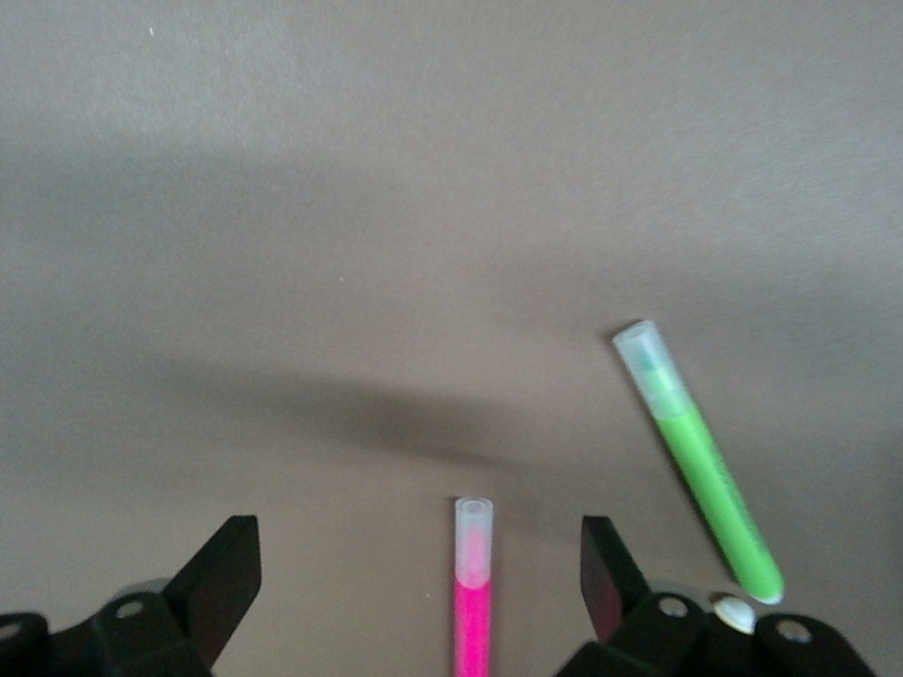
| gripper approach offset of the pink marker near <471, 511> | 0.064 metres |
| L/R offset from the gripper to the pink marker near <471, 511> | 0.017 metres to the right |
